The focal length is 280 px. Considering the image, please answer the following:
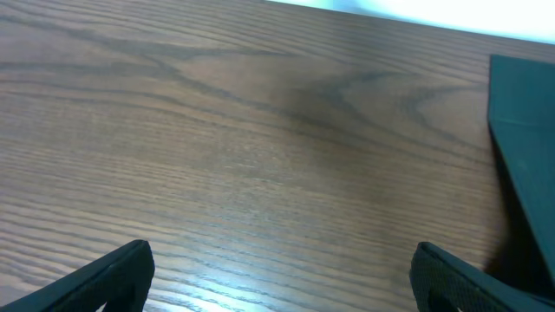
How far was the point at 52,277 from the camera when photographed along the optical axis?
0.899ft

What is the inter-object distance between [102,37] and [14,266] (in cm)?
25.8

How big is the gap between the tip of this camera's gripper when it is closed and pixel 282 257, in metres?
0.193

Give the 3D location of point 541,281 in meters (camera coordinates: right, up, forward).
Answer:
(0.254, -0.121, 0.271)

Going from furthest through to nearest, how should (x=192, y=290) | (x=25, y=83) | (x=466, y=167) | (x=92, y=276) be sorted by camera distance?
(x=25, y=83), (x=466, y=167), (x=192, y=290), (x=92, y=276)

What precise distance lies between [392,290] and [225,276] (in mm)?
163

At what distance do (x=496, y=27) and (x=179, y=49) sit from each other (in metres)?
0.370

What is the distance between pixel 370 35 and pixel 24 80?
1.299 ft

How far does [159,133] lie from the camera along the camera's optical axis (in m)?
0.302

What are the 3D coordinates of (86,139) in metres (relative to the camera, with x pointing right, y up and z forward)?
(-0.209, 0.019, 0.301)

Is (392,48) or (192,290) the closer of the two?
(192,290)

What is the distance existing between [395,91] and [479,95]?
93 millimetres

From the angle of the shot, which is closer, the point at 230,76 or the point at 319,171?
the point at 319,171

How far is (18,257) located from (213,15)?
12.88 inches

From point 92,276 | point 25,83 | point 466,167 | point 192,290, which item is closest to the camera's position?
point 92,276

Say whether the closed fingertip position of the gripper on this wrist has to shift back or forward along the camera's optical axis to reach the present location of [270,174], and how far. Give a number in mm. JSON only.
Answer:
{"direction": "forward", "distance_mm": 197}

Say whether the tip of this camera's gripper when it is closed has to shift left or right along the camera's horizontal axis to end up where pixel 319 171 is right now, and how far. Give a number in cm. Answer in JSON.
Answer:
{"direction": "right", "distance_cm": 4.2}

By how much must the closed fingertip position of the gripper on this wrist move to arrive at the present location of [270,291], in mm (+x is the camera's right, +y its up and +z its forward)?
(-8, -97, 176)

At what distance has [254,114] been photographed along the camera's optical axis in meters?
0.305

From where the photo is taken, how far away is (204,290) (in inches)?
10.68

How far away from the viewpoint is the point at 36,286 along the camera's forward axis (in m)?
0.273

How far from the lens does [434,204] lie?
0.285 metres

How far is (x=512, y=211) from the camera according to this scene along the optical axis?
284 millimetres

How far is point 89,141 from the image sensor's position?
0.984ft

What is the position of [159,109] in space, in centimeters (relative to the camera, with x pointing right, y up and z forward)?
(-13.2, 5.1, 30.7)

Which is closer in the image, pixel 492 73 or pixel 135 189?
pixel 135 189

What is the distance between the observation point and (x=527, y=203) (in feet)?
0.884
